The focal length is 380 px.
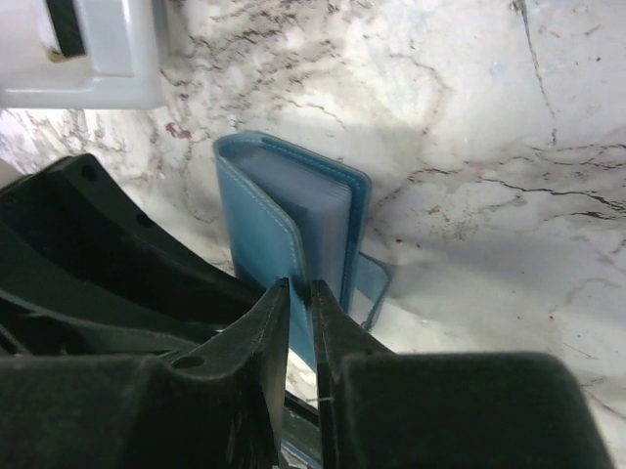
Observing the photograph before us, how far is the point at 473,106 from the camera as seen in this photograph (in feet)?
0.384

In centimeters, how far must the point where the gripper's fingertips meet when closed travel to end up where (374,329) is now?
6.8

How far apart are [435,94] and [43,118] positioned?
0.393 meters

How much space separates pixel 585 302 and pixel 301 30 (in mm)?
137

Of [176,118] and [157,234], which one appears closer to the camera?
[157,234]

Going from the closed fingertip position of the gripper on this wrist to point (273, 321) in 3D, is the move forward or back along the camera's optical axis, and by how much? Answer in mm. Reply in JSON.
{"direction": "back", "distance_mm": 48}

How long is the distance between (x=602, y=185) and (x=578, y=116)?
0.020 meters

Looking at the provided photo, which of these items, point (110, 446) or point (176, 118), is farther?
point (176, 118)

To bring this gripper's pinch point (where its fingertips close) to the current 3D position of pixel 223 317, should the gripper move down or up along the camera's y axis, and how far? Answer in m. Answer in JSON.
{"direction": "down", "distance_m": 0.021}

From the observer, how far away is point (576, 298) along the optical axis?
12.5cm

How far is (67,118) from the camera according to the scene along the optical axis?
32.6cm

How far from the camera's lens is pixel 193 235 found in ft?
0.919

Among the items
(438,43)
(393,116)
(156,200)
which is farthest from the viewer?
(156,200)

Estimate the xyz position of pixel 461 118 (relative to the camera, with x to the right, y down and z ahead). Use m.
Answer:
(0.046, -0.038, 0.121)

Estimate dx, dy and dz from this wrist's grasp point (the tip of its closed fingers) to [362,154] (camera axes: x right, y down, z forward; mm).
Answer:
(24, -52, 3)

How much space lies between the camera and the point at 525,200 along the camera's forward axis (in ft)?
0.396

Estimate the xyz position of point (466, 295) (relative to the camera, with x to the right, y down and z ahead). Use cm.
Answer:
(6.0, 2.3, 15.3)

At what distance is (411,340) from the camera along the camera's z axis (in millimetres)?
186

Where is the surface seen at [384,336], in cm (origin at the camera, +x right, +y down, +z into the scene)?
(3.5, 5.1, 19.7)

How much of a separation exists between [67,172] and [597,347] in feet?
0.716

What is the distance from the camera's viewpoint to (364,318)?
198mm

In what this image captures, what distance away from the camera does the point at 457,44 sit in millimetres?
112

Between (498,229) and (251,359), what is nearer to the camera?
(251,359)

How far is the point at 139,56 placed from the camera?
0.166 meters

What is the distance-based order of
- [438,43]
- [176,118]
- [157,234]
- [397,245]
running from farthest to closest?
[176,118], [157,234], [397,245], [438,43]

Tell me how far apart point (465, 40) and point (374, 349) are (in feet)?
0.299

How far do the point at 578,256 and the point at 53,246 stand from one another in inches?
7.98
